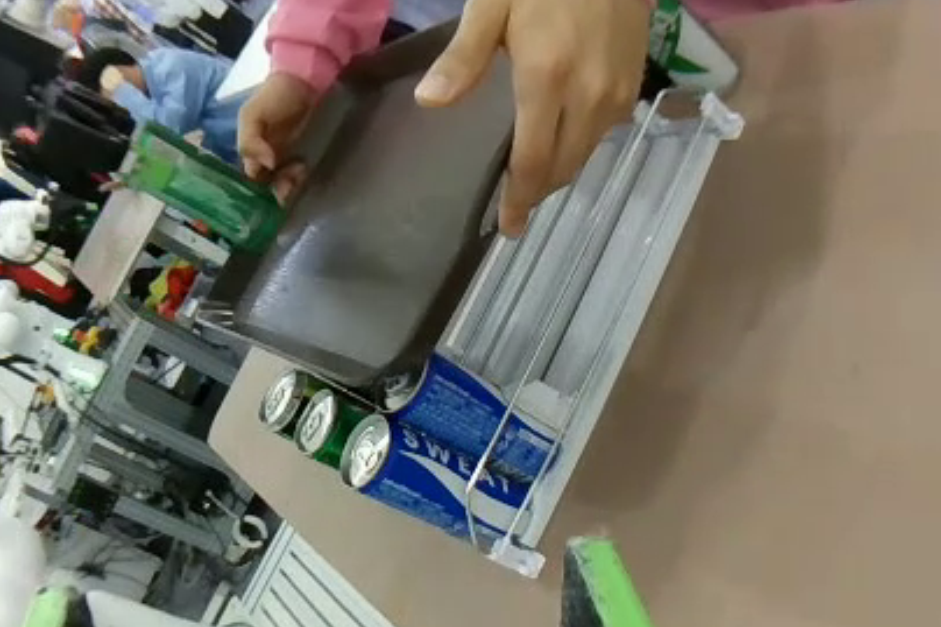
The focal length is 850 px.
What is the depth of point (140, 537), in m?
3.345
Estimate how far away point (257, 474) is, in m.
1.004
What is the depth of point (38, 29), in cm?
54.9
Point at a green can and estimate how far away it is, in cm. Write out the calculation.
Location: (173, 168)
Edge pixels: (187, 216), (218, 161)
Size in the image = √((218 - 187)² + (216 - 161)²) = 63 px
Real size ≈ 5.0 cm
Distance = focal length · real size / size in the image = 850 · 5.0 / 63 = 67.5 cm
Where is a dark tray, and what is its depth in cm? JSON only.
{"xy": [359, 283], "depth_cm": 56.4}
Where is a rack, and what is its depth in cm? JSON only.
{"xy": [546, 325], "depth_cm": 68.2}
